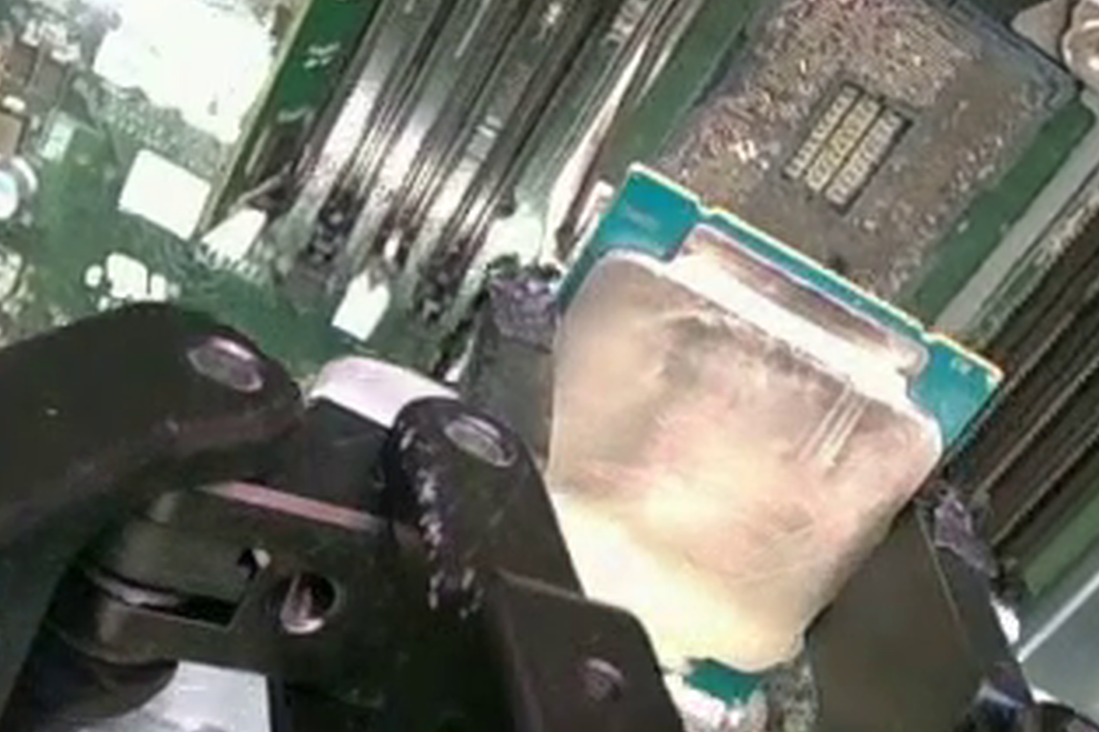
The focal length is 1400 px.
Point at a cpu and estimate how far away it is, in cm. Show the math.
Position in the image: (740, 453)
Endpoints: (557, 332), (874, 543)
Size in the image = sqrt((874 - 557)**2 + (543 - 332)**2) = 381 px
Physical size ~ 4.1 cm
Depth = focal length * physical size / size in the image = 1400 * 4.1 / 381 = 15.1 cm
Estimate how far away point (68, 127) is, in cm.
23.3
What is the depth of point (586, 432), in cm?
14.4
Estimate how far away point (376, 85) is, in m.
0.224
